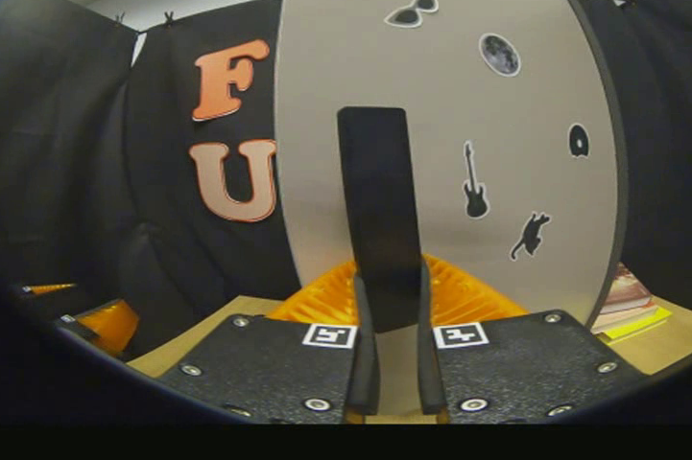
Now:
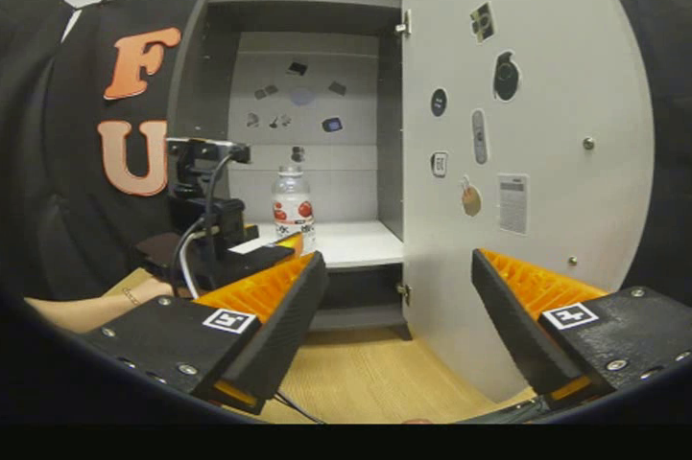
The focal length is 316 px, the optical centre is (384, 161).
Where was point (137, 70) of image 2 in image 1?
[226, 87]
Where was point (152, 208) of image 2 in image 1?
[259, 235]
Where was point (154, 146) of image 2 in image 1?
[257, 168]
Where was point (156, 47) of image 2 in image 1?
[244, 61]
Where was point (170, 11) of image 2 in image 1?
[250, 25]
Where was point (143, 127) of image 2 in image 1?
[243, 149]
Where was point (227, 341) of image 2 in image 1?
on the gripper
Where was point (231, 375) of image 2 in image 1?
on the gripper
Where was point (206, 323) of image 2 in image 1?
on the gripper
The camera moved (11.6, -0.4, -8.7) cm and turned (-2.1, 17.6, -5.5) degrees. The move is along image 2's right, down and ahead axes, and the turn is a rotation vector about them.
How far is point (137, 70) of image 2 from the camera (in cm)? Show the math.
Same point in image 1: (226, 87)
Lens distortion: too large to triangulate
Estimated depth ≈ 76.6 cm
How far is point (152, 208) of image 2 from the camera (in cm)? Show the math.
Same point in image 1: (259, 235)
Lens distortion: too large to triangulate
Estimated depth ≈ 81.0 cm
